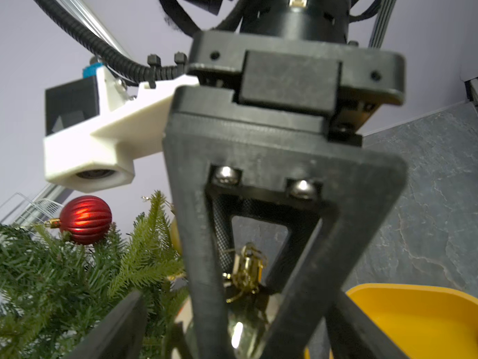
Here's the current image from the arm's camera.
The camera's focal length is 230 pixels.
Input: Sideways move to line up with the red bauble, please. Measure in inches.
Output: Left: 6.8 inches
